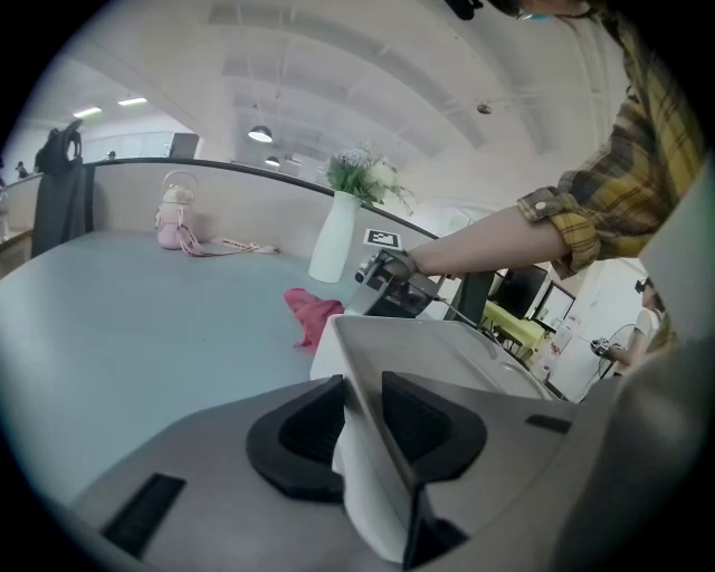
How far does the camera sit from the surface at [432, 172]? Roughly is fine. Spell it out.
Three hundred sixty centimetres
Farther one, the surface at [454, 179] or the surface at [213, 332]?
The surface at [454, 179]
Estimate the camera's range to the surface at [387, 152]. Roughly is fine. Spell it out.
Three hundred eighty-two centimetres
I want to know how far the surface at [331, 440] is from the camera. Roughly is fine. Spell it out.
Eight centimetres
As seen in the photo, which lies farther from the camera: the surface at [221, 389] or the surface at [461, 197]?
The surface at [461, 197]
